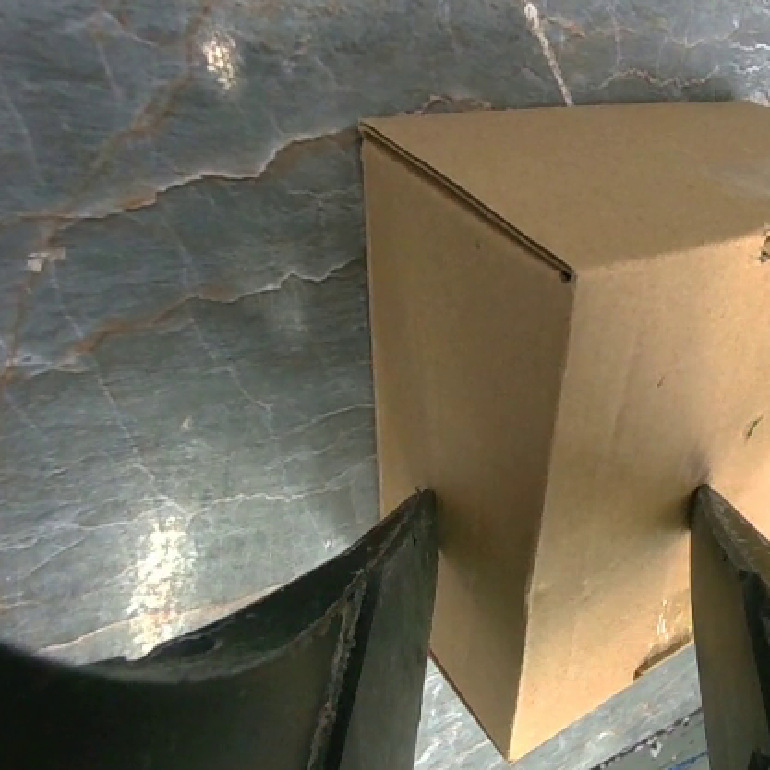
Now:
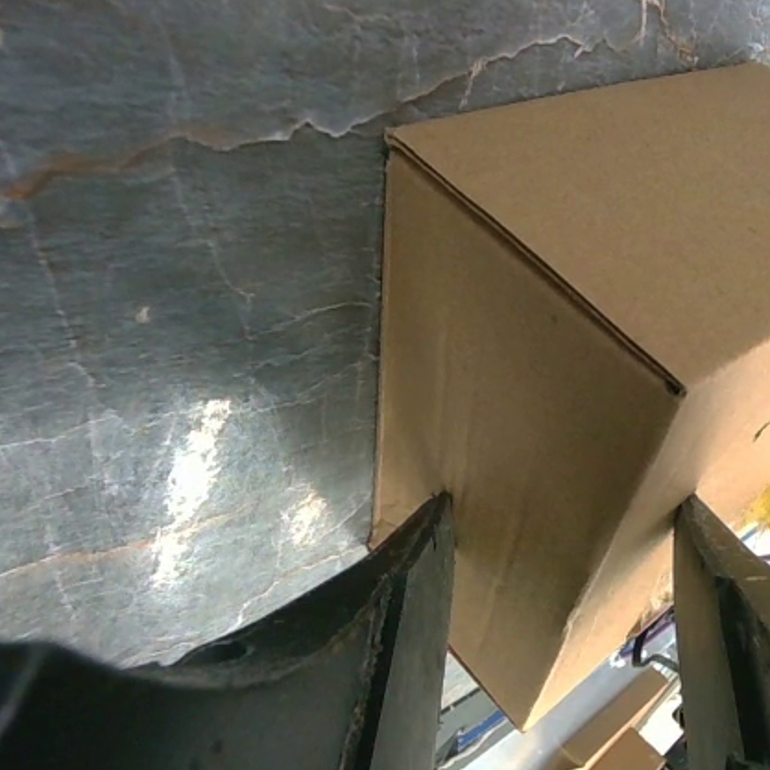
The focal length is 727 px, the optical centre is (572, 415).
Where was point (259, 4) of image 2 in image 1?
[238, 200]
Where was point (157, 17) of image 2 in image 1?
[166, 222]
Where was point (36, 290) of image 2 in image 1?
[104, 413]
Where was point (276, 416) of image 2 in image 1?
[309, 501]
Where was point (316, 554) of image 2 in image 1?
hidden
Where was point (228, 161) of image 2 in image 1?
[233, 309]
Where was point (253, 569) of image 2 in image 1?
hidden
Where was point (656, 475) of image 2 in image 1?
moved
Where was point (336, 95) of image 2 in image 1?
[312, 251]
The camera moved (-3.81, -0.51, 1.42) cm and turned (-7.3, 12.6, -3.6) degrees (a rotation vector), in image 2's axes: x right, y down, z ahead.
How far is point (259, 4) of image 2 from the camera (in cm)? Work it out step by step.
Match in image 1: (238, 200)
Lens distortion: small
With the camera's turn undone = (238, 200) rotated by (7.3, -12.6, 3.6) degrees = (13, 23)
Shift in x = 13 - 259 = -246 px
Pixels from centre = 13 - 572 = -559 px
Depth = (focal length * move right - pixels from centre * move ahead) / shift = (727 * (-3.81) - (-559) * 1.42) / (-246) = (-2769.87 - (-793.78)) / (-246) = -1976.09 / (-246) = 8.0 cm
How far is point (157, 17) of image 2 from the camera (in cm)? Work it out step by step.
Match in image 1: (166, 222)
Lens distortion: small
With the camera's turn undone = (166, 222) rotated by (7.3, -12.6, 3.6) degrees = (-87, 37)
Shift in x = -87 - 157 = -244 px
Pixels from centre = -87 - 572 = -659 px
Depth = (focal length * move right - pixels from centre * move ahead) / shift = (727 * (-3.81) - (-659) * 1.42) / (-244) = (-2769.87 - (-935.78)) / (-244) = -1834.09 / (-244) = 7.5 cm
